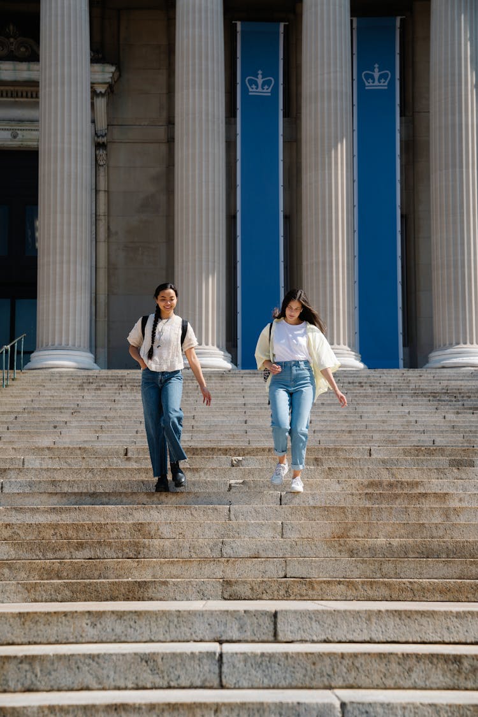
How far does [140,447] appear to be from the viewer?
41.2ft

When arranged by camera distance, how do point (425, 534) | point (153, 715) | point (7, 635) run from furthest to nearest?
1. point (425, 534)
2. point (7, 635)
3. point (153, 715)

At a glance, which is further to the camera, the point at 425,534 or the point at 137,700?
the point at 425,534

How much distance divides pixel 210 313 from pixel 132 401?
5720mm

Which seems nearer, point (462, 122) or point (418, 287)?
point (462, 122)

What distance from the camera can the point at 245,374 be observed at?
20.1 metres

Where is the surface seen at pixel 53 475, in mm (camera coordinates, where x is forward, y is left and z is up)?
(11266, 2033, -1283)

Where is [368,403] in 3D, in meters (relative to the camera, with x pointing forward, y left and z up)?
(17.19, -2.17, -0.74)

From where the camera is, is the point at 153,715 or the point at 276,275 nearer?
the point at 153,715

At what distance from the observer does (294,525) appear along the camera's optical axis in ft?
28.0

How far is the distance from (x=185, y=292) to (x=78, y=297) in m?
2.37

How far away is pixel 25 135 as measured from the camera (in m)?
28.9

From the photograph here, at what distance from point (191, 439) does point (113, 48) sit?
1784 centimetres

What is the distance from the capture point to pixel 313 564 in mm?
7934

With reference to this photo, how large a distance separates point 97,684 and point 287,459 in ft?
18.5

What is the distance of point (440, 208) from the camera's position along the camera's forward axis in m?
23.4

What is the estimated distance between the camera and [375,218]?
26047mm

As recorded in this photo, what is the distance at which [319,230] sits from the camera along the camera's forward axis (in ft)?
75.9

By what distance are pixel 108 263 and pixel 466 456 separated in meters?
17.9

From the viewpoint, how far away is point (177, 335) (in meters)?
9.99

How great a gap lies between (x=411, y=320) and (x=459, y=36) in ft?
26.4

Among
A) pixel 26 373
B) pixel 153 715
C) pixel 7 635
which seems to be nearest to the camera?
pixel 153 715

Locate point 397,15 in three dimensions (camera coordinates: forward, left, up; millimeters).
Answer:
(29641, -4560, 9873)
